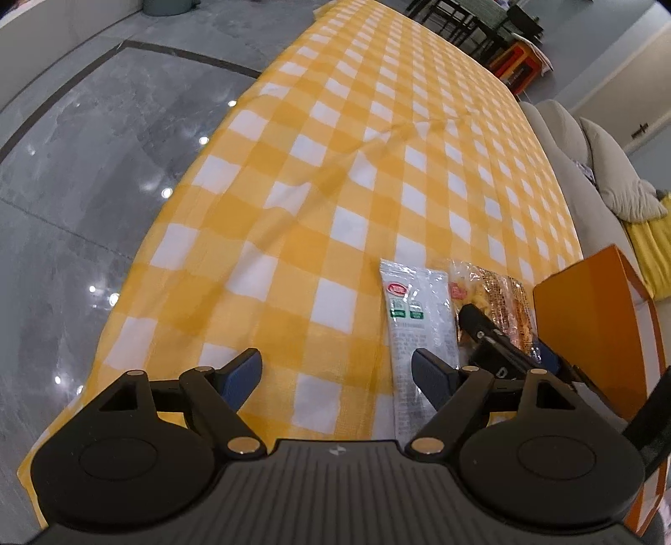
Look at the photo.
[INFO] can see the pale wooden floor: no
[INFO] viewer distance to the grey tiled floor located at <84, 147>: 0.535 metres
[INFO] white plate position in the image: white plate not found
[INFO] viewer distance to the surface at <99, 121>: 0.573 metres
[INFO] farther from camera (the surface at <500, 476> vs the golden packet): the golden packet
